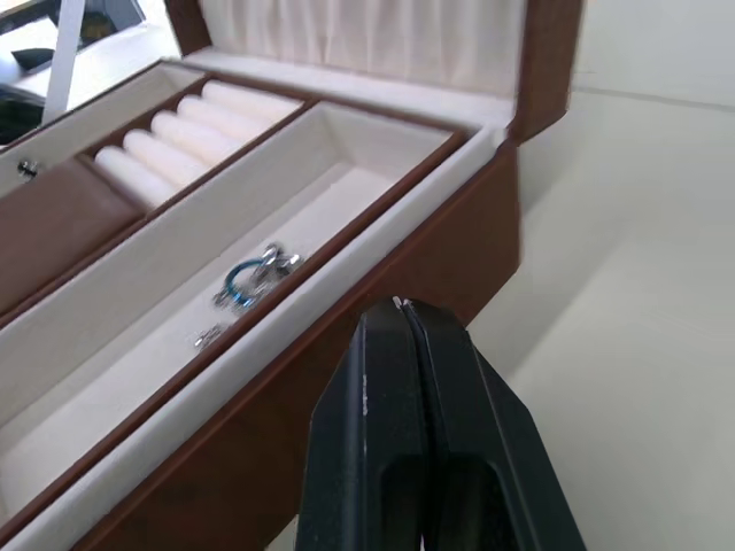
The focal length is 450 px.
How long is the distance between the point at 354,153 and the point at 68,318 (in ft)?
0.35

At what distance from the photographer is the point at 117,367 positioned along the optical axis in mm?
136

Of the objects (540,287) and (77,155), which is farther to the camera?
(77,155)

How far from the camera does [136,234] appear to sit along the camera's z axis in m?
0.13

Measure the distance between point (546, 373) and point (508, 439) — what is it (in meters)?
0.08

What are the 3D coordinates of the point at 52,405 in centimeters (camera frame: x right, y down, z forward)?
(-9.3, 3.8, 13.1)

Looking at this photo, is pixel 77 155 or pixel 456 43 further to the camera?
pixel 77 155

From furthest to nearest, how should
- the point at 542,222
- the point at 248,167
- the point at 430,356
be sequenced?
the point at 542,222, the point at 248,167, the point at 430,356

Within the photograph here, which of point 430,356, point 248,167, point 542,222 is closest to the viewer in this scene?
point 430,356

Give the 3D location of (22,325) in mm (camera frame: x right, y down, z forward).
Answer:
(-92, 13, 119)

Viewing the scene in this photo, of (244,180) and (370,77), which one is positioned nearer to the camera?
(244,180)

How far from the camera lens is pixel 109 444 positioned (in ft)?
0.27

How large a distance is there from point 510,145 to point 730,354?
83 millimetres

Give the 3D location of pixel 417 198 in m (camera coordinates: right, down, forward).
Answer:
(0.013, -0.019, 0.109)

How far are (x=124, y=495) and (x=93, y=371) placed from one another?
66 millimetres

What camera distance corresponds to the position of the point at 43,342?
0.407 feet

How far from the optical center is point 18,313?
120 millimetres

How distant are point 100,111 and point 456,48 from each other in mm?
194

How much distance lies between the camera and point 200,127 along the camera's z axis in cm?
17.9

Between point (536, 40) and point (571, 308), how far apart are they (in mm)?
81

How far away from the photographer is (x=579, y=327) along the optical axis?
0.457ft

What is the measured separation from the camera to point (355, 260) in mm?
103

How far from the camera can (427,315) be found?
9.0 cm
